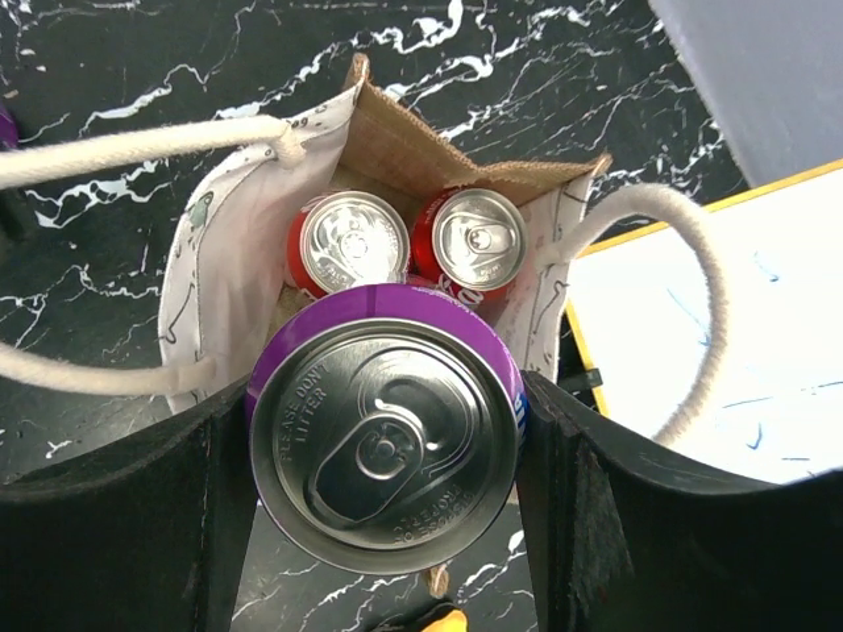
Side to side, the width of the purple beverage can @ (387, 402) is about 5.7 centimetres.
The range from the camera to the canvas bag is 26.8 centimetres.
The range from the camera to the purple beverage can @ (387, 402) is 10.4 centimetres.
